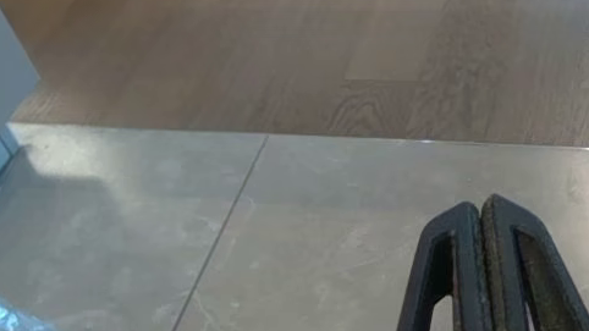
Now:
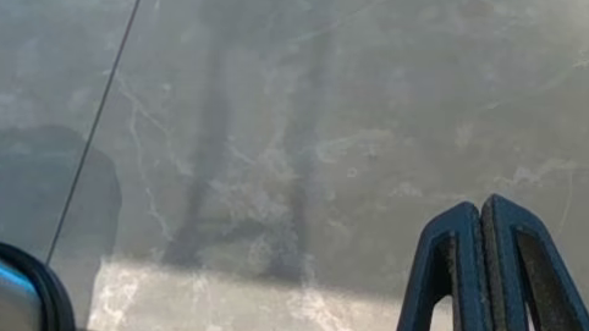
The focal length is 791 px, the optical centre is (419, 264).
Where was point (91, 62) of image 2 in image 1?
[175, 285]
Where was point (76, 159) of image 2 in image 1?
out of view
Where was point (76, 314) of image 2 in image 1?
out of view
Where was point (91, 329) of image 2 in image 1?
out of view
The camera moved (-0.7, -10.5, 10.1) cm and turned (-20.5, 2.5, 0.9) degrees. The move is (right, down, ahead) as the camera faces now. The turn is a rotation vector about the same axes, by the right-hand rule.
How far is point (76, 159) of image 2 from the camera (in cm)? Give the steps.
Match in image 1: out of view, so can't triangulate
Depth ≈ 82.1 cm
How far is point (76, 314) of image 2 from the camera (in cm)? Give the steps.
Match in image 1: out of view, so can't triangulate
Depth ≈ 76.6 cm
